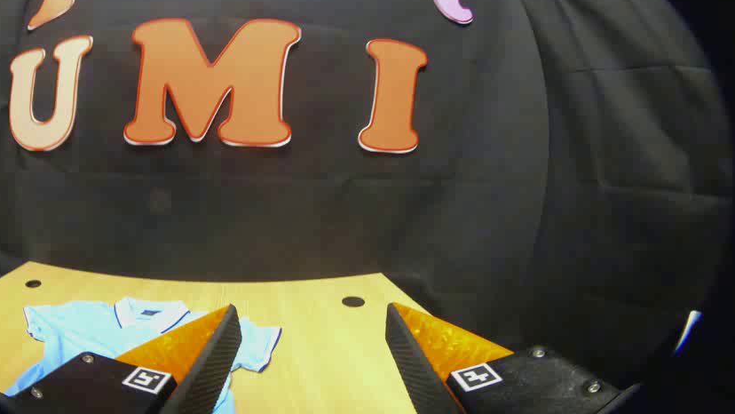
How far back from the lens is the spot at pixel x=432, y=307?
A) 777 mm
B) 1601 mm
A
Would you say the spot at pixel x=319, y=375 sits under 600 mm away from the camera?
A) Yes
B) No
A
Range to the spot at pixel x=430, y=197?
A) 1493 mm
B) 737 mm
C) 364 mm
B
Guess how far the spot at pixel x=128, y=268 is from the lens.
A) 235 mm
B) 504 mm
B
Camera-to-spot at pixel x=239, y=114 range?
A) 483 mm
B) 277 mm
A
The spot at pixel x=319, y=375 from the spot at pixel x=243, y=49, distance?
A) 412 mm
B) 257 mm
C) 659 mm
C
Estimate the distance from the camera to the spot at pixel x=243, y=49.
A) 255 mm
B) 149 mm
C) 87 mm
D) 439 mm
D
What is the distance between the spot at pixel x=239, y=114 and the spot at pixel x=104, y=238, measured point to point?
A) 478 mm
B) 1838 mm
C) 937 mm
A
